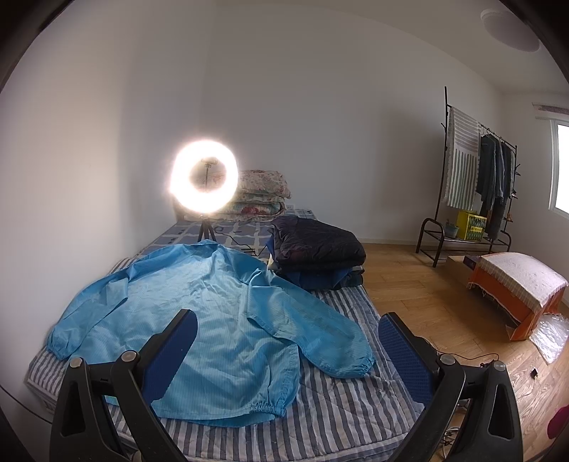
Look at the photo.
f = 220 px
Of the clothes rack located at 440,175 and the striped bed located at 338,409, which lies nearer to the camera?
The striped bed
What is the depth value of the point at 160,152?
Approximately 106.7 centimeters
If I'm looking through this camera, how far away is the point at 191,68?
Approximately 119.2 centimeters
Please compute the straight-line distance between the clothes rack located at 440,175 and the striped bed located at 338,409.
Approximately 254.0 centimeters
Depth of the point at 451,227 minus depth of the point at 215,421?
Approximately 158.6 centimeters
What's the distance between the point at 160,152 and the point at 371,200?
Approximately 185.2 centimeters
how far is the point at 359,97 from the point at 283,430 in real life
Approximately 220.7 centimeters
